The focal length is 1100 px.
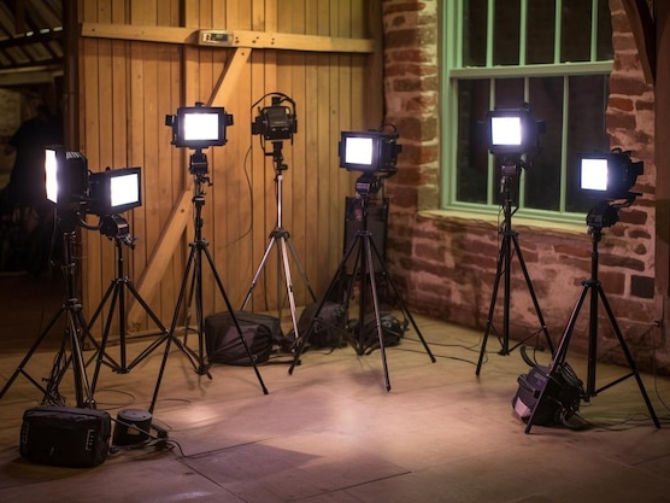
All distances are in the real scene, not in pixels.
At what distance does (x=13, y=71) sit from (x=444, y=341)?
1223 cm

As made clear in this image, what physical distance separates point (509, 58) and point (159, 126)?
236 centimetres

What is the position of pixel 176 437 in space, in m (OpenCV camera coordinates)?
(-0.74, 0.87, 5.15)

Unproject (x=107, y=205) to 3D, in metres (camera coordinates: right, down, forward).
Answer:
(-1.08, -0.22, 5.24)

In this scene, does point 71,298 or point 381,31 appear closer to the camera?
point 71,298

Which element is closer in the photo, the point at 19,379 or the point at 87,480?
the point at 87,480

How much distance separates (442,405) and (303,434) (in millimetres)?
876

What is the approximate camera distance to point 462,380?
245 inches

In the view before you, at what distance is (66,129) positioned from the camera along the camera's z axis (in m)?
6.95

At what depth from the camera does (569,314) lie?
22.3 feet

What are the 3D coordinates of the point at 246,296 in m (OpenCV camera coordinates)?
(-0.61, 0.31, 7.66)

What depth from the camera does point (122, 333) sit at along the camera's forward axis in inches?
228

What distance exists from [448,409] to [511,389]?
572 millimetres

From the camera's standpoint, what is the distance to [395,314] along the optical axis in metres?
7.99

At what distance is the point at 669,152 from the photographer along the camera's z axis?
590cm

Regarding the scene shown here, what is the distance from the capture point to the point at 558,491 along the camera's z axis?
4.45 meters

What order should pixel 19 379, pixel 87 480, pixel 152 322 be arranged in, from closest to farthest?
pixel 87 480 → pixel 19 379 → pixel 152 322

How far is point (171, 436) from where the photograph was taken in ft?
17.0

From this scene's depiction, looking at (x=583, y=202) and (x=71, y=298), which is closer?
(x=71, y=298)

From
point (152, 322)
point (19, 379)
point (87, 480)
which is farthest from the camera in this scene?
point (152, 322)

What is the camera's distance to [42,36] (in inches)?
303

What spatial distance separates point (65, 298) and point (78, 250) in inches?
70.1

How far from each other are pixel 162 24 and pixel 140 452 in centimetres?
328
